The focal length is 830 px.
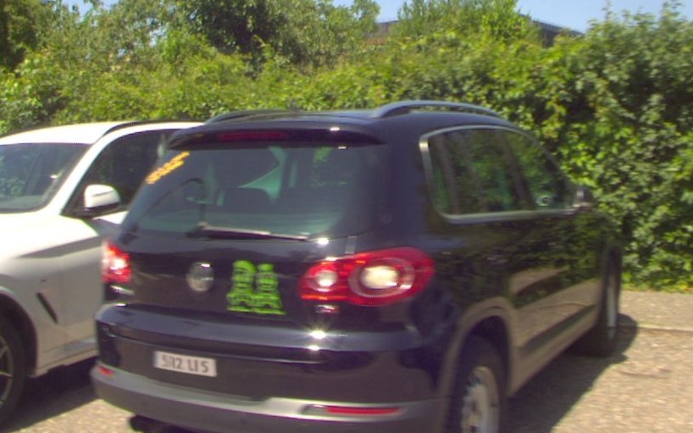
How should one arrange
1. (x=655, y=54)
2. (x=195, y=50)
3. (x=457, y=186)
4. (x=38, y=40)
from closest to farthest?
(x=457, y=186)
(x=655, y=54)
(x=195, y=50)
(x=38, y=40)

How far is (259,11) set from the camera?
1715 cm

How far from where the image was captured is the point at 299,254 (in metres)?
3.09

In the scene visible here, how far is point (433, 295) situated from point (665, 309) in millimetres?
4337

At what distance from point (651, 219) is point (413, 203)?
520 cm

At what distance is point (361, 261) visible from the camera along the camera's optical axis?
310 centimetres

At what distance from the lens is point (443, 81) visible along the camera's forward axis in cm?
859

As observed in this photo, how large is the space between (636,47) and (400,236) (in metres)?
5.25

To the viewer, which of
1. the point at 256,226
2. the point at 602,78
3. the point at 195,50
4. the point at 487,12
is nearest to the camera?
the point at 256,226

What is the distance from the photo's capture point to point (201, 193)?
389cm

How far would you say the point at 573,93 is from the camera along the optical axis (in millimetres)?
7953

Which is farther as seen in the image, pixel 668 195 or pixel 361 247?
pixel 668 195

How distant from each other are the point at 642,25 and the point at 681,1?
4.04ft

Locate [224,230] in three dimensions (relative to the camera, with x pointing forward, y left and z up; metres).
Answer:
(3.24, 0.48, -0.05)

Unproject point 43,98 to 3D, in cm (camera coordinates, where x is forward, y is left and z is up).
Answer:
(1198, 448, 167)

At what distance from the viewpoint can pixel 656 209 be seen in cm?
778

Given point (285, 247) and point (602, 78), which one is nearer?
point (285, 247)

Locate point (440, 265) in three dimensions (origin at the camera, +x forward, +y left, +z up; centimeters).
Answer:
(308, -34, -17)

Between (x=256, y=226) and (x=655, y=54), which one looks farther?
(x=655, y=54)

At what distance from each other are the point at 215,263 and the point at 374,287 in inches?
25.0

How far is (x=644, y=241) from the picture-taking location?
774 cm

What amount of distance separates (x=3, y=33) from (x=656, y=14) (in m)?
14.4

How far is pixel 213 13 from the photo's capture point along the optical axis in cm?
1710
